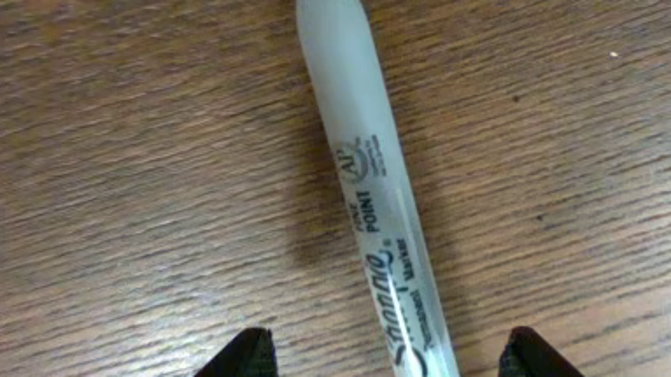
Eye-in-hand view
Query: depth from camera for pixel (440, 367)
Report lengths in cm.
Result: 10.5 cm
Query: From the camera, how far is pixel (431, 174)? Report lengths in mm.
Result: 102 mm
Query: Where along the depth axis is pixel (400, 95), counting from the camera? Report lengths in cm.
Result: 9.7 cm
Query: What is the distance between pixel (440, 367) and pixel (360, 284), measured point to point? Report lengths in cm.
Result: 2.2 cm
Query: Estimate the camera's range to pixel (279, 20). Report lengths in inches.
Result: 3.7 in
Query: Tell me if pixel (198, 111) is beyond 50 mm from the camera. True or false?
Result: true
